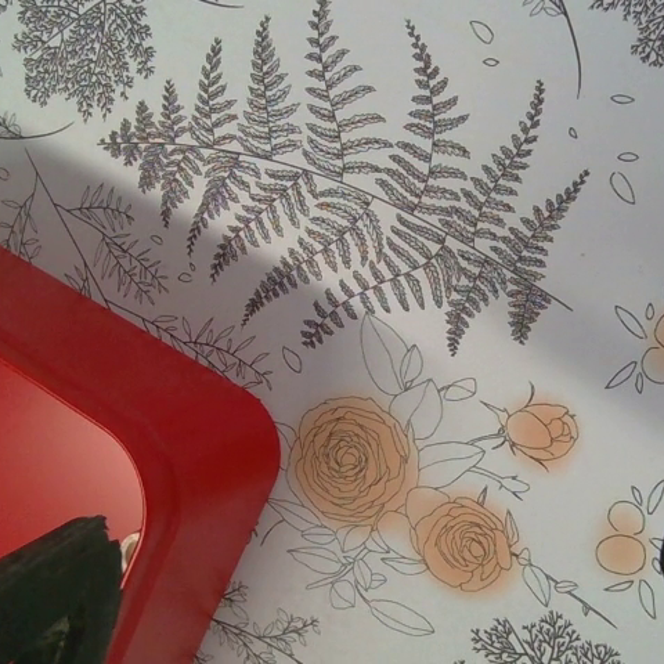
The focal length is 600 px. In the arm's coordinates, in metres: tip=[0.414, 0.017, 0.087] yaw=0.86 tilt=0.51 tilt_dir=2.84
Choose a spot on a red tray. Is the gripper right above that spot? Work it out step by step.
Red tray: at (7, 418)
Going straight down, the gripper lands at: (467, 461)
Offset right in the picture: about -0.165 m
Offset up in the picture: about 0.008 m
Picture right, in the arm's axes = (cos(yaw), sin(yaw)) = (cos(0.86), sin(0.86)) = (0.652, 0.758)
Picture up, in the arm's axes = (-sin(yaw), cos(yaw)) = (-0.758, 0.652)
Move = offset right * picture right + offset up * picture up = -0.165 * (0.652, 0.758) + 0.008 * (-0.758, 0.652) = (-0.114, -0.120) m
Goal = tip + move = (0.414, 0.017) + (-0.114, -0.120) = (0.300, -0.103) m
Distance to move = sqrt((-0.114)^2 + (-0.120)^2) = 0.166 m
Lined up (within 0.02 m)? 0.166 >= 0.02, so no
